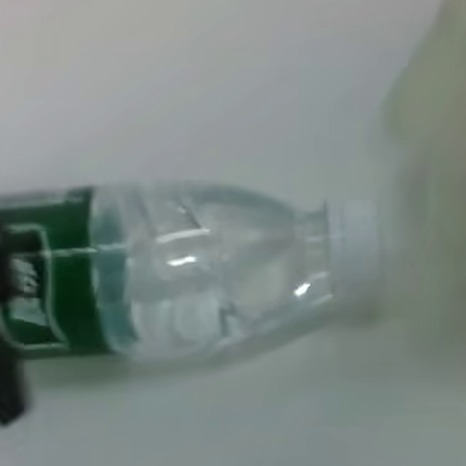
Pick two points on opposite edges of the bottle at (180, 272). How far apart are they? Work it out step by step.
True size ≈ 6.0 cm
Edge pixels: (177, 183), (183, 360)
Size in pixels = sqrt((183 - 177)^2 + (360 - 183)^2) = 177 px
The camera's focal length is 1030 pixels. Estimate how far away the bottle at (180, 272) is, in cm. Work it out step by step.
Depth = focal length * true size / size in pixels = 1030 * 6.0 / 177 = 34.9 cm
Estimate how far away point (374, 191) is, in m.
0.402
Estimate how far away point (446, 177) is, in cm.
40.2
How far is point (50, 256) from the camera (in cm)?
33.7
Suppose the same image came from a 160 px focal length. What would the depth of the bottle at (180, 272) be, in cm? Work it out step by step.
Depth = focal length * true size / size in pixels = 160 * 6.0 / 177 = 5.4 cm
